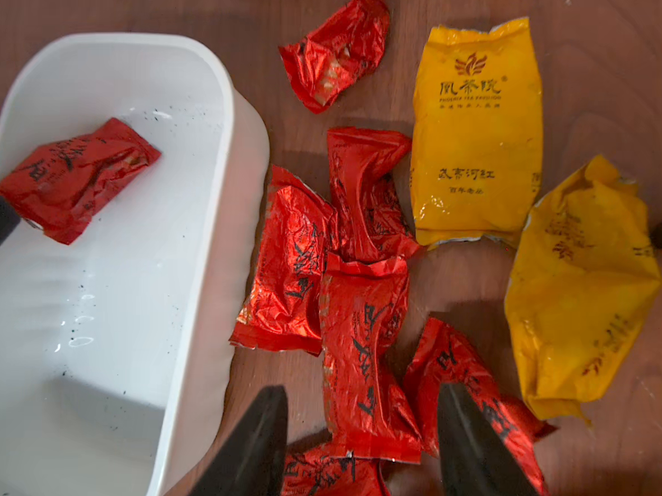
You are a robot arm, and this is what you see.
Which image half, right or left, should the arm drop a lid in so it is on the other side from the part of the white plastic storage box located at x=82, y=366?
right
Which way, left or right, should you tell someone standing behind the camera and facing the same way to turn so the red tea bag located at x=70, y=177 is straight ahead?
left
